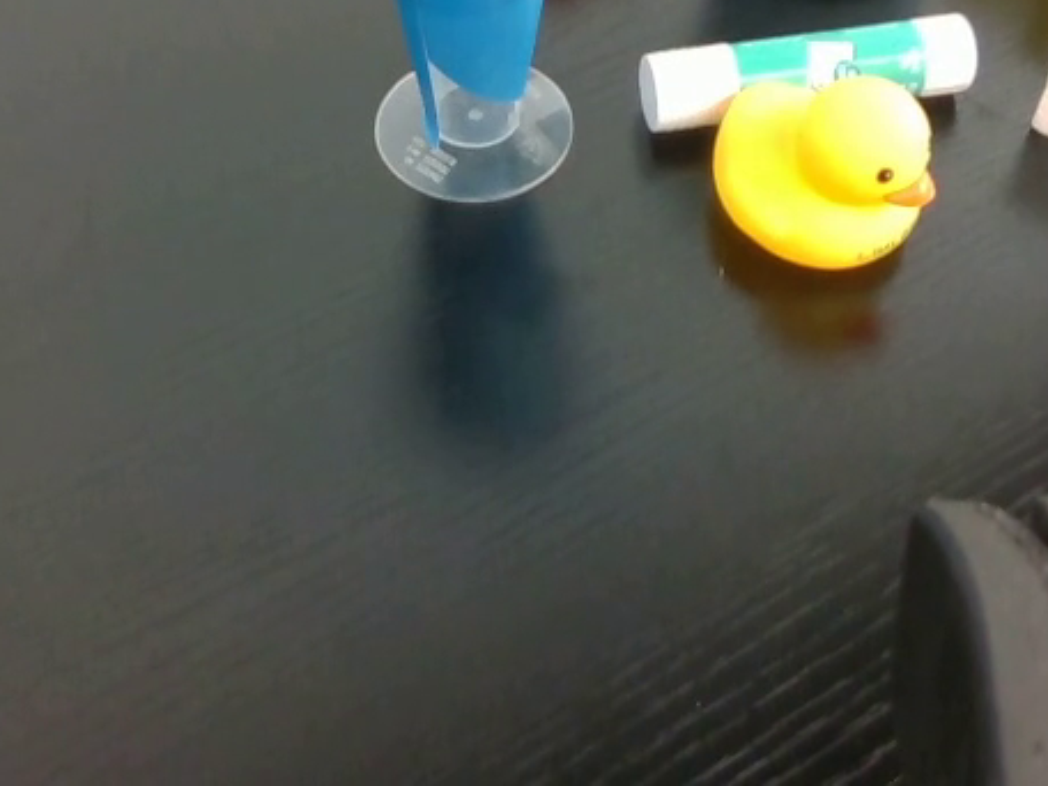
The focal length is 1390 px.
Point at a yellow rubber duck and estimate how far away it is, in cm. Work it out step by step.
Location: (821, 171)
Edge pixels: (716, 182), (927, 167)
Size in the image = √((927 - 716)² + (182 - 167)²) = 212 px
Physical size ≈ 5.0 cm
Depth = focal length · physical size / size in the image = 1390 · 5.0 / 212 = 32.8 cm
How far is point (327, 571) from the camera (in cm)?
29.0
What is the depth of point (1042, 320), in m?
0.330
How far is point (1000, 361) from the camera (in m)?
0.322
